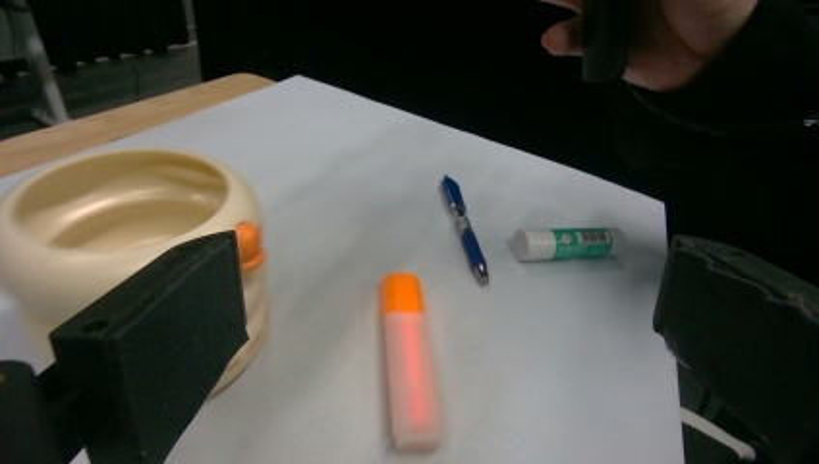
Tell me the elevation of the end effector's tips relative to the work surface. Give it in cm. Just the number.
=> 14.0
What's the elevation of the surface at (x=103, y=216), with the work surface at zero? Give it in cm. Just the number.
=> 6.5
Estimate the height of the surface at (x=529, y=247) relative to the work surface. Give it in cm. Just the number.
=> 1.7
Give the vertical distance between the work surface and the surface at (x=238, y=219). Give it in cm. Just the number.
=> 9.6
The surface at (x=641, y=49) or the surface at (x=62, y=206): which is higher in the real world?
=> surface at (x=641, y=49)
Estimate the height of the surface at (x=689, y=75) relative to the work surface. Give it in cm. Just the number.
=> 16.7
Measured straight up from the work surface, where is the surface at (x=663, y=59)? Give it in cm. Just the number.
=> 17.2
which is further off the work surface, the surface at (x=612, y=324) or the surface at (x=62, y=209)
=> surface at (x=62, y=209)
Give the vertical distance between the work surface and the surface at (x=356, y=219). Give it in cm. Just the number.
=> 0.0
